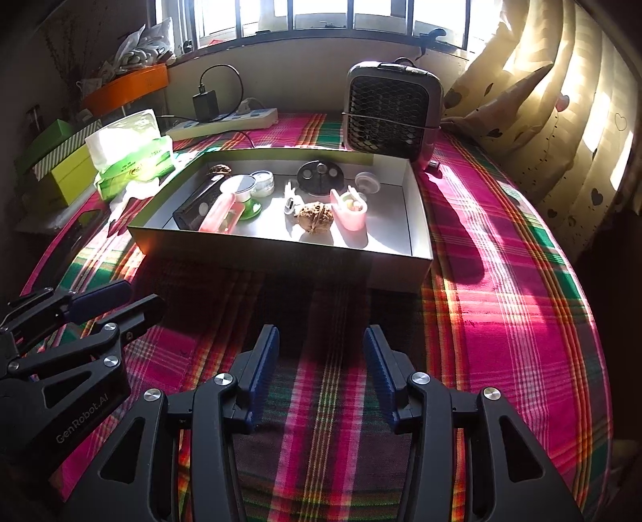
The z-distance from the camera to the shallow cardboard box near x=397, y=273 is 14.8 cm.
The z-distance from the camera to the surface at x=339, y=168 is 23.5 cm.
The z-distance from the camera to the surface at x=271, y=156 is 25.2 cm.
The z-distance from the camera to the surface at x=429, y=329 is 14.5 cm.
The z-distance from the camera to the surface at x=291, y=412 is 11.5 cm.
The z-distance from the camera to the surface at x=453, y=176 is 28.2 cm.
